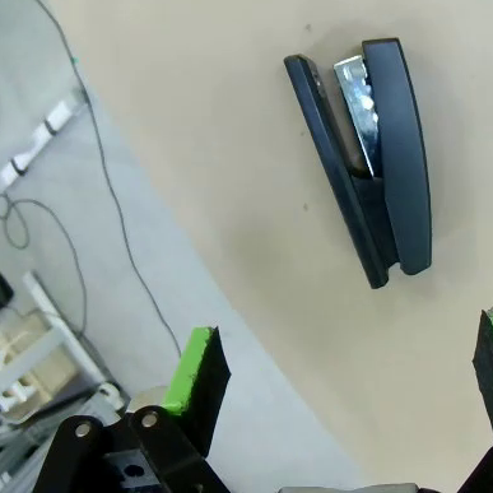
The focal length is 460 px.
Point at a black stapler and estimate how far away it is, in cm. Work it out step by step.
Position in the image: (382, 199)
Endpoints: (344, 60), (422, 270)
Span in pixels = √((422 - 344)² + (270 - 60)²) = 224 px
Real span ≈ 10.6 cm
Depth = focal length × real span / span in pixels = 460 × 10.6 / 224 = 21.8 cm
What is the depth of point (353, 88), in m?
0.207
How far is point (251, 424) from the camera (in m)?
1.447
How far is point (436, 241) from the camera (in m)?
0.243
